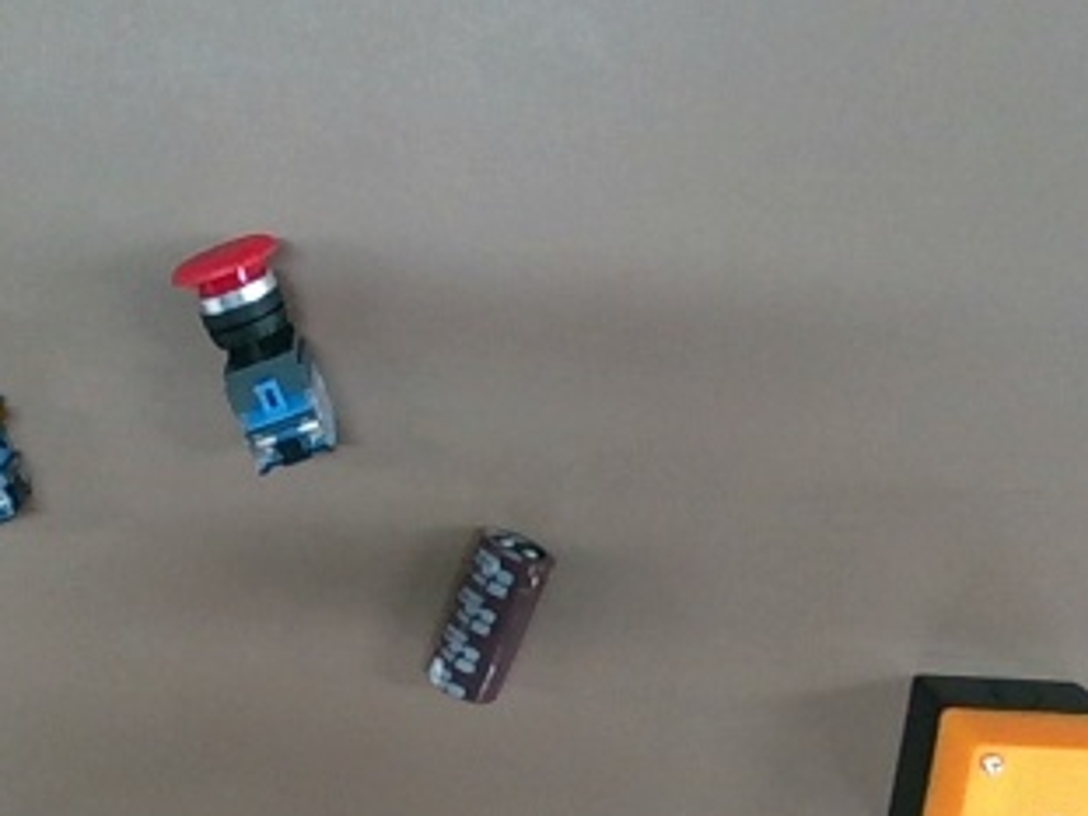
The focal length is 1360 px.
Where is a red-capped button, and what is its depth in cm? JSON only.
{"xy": [232, 264], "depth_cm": 45.9}
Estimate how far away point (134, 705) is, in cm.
54.4
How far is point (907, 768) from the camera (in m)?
0.547
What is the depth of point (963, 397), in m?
0.511
